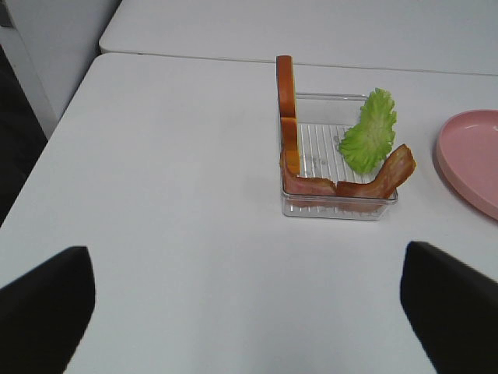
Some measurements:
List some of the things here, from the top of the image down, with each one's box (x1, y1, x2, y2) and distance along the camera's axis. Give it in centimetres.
- green lettuce leaf: [339, 88, 397, 174], 52.4 cm
- clear plastic basket: [281, 93, 398, 221], 58.7 cm
- pink plate: [437, 110, 498, 220], 56.1 cm

